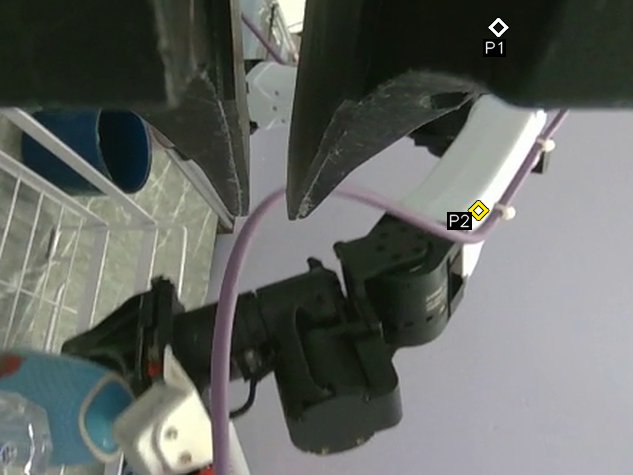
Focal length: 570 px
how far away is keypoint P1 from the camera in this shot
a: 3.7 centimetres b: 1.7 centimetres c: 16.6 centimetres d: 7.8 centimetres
a
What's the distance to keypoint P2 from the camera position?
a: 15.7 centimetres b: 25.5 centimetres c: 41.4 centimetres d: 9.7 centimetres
c
